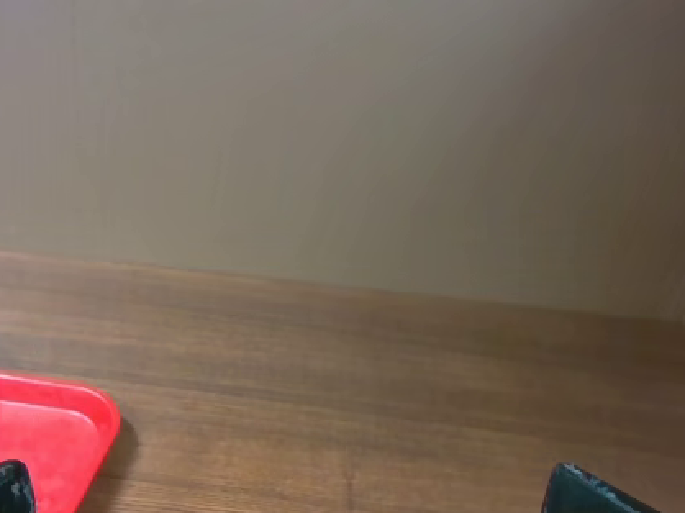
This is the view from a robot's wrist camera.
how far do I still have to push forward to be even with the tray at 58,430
213 mm in the pointing direction.

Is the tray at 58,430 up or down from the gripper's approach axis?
You'd move down.

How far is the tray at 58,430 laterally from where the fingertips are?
157 mm left.

